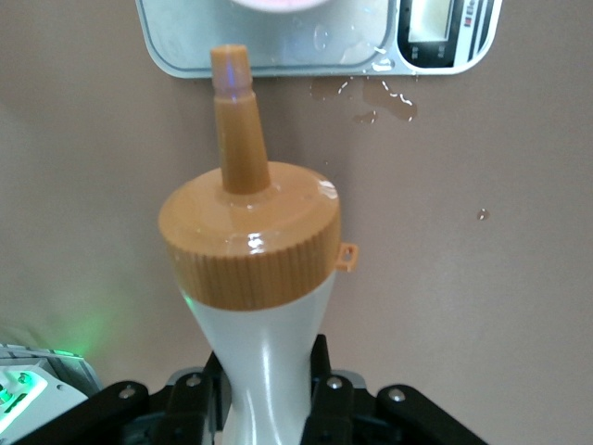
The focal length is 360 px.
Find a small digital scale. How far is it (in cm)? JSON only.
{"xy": [338, 37], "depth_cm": 19.5}
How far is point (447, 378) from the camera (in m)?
0.368
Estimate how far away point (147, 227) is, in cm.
33.9
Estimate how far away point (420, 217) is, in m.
0.281
